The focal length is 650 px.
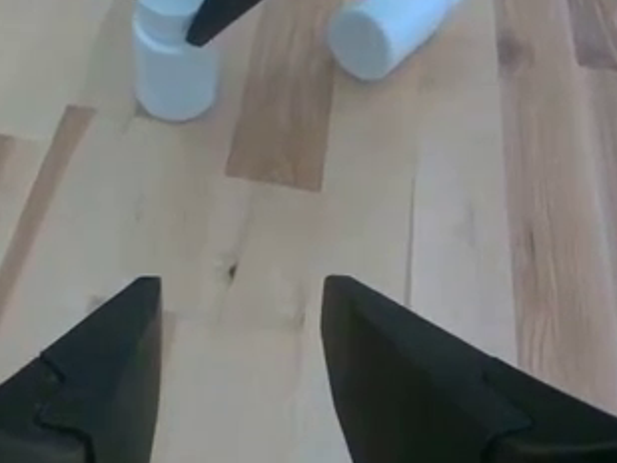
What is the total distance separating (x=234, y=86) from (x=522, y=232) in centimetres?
15.6

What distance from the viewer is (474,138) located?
0.346m

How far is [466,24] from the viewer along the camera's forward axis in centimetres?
38.9

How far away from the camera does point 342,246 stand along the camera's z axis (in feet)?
0.988

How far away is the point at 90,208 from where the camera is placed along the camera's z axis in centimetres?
28.8

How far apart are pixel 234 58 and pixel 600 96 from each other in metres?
0.195

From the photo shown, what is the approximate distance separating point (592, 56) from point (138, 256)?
277 mm

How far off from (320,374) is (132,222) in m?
0.105

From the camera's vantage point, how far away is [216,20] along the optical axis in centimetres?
26.8

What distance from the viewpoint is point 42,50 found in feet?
1.086

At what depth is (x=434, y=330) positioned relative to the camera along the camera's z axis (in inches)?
3.49

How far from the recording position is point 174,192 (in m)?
0.301

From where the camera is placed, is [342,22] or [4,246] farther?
[342,22]

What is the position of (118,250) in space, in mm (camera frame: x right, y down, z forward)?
(-84, 9, 281)

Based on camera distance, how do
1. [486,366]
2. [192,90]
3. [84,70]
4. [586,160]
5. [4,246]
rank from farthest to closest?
[586,160], [84,70], [192,90], [4,246], [486,366]

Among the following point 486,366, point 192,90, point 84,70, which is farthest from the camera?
point 84,70

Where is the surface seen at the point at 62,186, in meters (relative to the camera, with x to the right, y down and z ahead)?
(-0.116, -0.021, 0.291)

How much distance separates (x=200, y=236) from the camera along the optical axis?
0.291 metres

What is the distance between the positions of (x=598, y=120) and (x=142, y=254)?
0.804 ft

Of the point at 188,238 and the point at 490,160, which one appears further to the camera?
the point at 490,160

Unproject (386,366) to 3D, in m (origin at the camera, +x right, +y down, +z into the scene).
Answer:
(0.009, 0.016, 0.083)

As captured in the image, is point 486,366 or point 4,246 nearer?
point 486,366

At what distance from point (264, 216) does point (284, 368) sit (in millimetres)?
71
